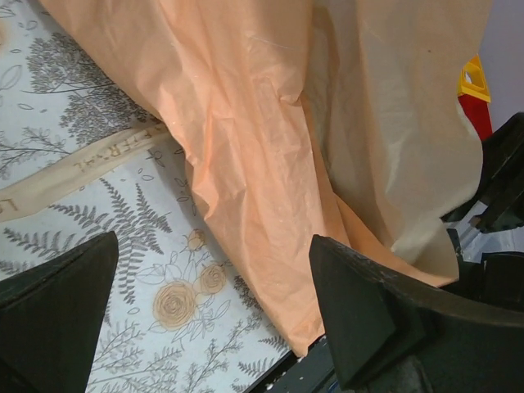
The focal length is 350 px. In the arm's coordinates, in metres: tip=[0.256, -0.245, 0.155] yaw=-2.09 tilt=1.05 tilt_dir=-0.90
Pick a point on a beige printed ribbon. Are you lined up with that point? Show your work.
Beige printed ribbon: pixel (37, 191)
Going straight down, the gripper lands at: (115, 234)
Error right in the picture ≈ -0.055 m
Error up in the picture ≈ 0.030 m
Picture right, in the arm's axes = (cos(yaw), sin(yaw)) = (cos(-2.09), sin(-2.09)) = (-0.496, -0.868)
Picture up, in the arm's axes = (-sin(yaw), cos(yaw)) = (0.868, -0.496)
Move = error right × picture right + error up × picture up = -0.055 × (-0.496, -0.868) + 0.030 × (0.868, -0.496) = (0.053, 0.033) m
Target = tip + move = (0.256, -0.245) + (0.053, 0.033) = (0.309, -0.212) m
Length of the move = √(0.053² + 0.033²) = 0.062 m
Lined up (within 0.02 m)? 0.062 ≥ 0.02, so no
